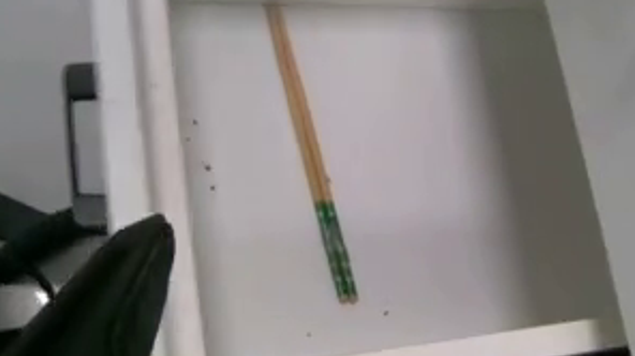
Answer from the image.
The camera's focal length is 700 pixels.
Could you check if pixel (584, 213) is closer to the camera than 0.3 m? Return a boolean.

false

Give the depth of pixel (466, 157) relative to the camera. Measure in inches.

around 21.7 in

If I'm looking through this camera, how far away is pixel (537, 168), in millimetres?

around 558 mm

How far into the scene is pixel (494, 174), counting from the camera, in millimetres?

around 549 mm

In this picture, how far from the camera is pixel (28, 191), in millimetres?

around 868 mm

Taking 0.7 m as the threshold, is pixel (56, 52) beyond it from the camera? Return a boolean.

true

